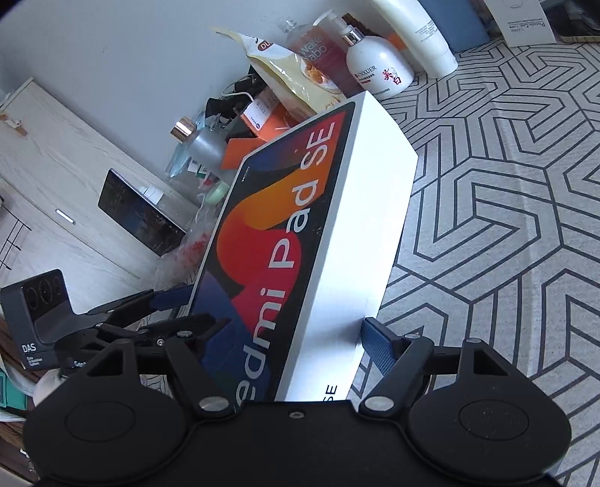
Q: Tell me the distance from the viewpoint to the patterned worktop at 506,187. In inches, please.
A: 5.4
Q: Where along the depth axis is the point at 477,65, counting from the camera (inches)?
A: 8.3
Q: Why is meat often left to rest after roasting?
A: Resting lets the juices settle through the meat, so less runs out when it is carved.
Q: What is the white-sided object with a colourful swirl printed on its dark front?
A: A tablet box
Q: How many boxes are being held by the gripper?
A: One
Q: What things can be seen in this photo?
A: A box, bottles, a tube, a food packet, a patterned surface, a black gripper and a cabinet
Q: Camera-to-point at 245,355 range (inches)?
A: 5.4
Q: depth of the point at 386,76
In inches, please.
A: 11.1
